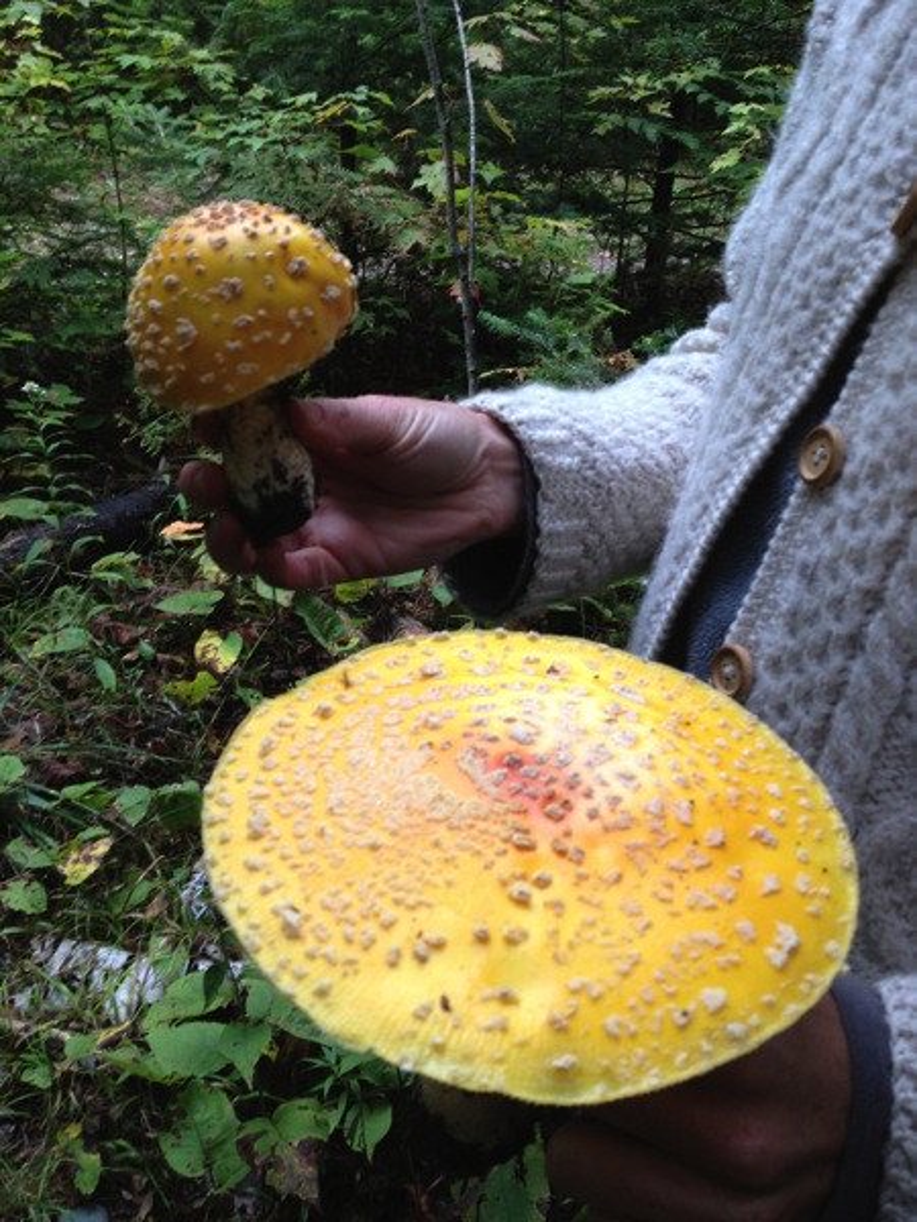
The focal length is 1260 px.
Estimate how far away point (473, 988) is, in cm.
39.7
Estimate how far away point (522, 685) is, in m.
0.473
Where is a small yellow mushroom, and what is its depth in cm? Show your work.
Pixel: (241, 339)
Edge pixels: (225, 200), (265, 538)
Size in pixels = √((265 - 225)² + (538 - 200)²) = 340 px
Actual size ≈ 14.5 cm
Distance = focal length × actual size / size in pixels = 1260 × 14.5 / 340 = 53.7 cm
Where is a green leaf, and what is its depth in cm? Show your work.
Pixel: (204, 1137)
Edge pixels: (192, 1082), (219, 1190)
Size in pixels = √((219 - 192)² + (1190 - 1082)²) = 111 px
Actual size ≈ 5.5 cm
Distance = focal length × actual size / size in pixels = 1260 × 5.5 / 111 = 62.4 cm
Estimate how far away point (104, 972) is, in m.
0.739
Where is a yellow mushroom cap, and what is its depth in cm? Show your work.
Pixel: (528, 864)
Edge pixels: (204, 809), (852, 919)
Size in pixels = √((852 - 204)² + (919 - 809)²) = 657 px
Actual size ≈ 21.9 cm
Distance = focal length × actual size / size in pixels = 1260 × 21.9 / 657 = 42.0 cm
